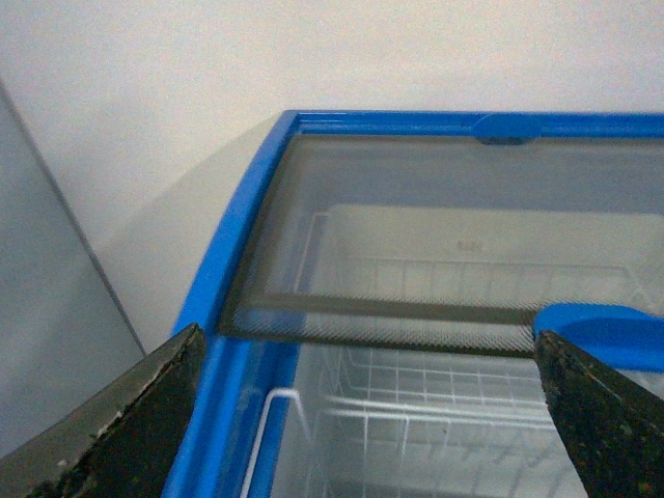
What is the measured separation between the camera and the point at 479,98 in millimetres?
488

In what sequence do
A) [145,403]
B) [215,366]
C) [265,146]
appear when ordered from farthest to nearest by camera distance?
1. [265,146]
2. [215,366]
3. [145,403]

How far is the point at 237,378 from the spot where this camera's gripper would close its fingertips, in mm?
169

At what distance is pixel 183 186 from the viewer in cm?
56.4

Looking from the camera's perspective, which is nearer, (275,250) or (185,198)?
(275,250)

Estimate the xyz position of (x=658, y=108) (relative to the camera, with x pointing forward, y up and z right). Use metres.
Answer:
(0.483, 0.172, 0.384)

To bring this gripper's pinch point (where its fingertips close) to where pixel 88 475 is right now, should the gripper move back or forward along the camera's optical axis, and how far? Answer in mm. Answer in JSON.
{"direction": "back", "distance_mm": 41}

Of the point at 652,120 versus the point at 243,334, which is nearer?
the point at 243,334

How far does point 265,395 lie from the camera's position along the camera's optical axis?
0.897 ft

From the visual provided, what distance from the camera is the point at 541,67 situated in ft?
1.52

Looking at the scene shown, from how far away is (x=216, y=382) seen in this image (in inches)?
9.48

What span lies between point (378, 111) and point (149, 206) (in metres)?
0.34

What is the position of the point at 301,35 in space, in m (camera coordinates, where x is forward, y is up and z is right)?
(0.459, 0.244, -0.034)

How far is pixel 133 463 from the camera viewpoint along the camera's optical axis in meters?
0.07

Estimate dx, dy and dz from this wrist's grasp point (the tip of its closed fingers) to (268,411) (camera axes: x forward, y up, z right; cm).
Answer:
(16.8, -8.1, -5.0)

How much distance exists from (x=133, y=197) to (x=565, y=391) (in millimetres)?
600

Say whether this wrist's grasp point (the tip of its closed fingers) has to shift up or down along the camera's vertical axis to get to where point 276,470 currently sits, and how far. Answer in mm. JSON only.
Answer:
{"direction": "down", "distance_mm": 116}

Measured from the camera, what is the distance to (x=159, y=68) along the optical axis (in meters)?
0.48

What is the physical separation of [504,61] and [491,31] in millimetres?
37

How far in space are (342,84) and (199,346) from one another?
0.45m

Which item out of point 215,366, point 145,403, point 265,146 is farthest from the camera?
point 265,146

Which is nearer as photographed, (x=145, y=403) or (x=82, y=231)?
(x=145, y=403)

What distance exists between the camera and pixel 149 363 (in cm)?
8.0

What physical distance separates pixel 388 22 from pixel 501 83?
14.8 centimetres

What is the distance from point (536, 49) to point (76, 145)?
56.9cm

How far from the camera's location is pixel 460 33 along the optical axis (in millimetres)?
447

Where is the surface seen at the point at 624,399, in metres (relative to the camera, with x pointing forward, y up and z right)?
(0.073, -0.026, 0.052)
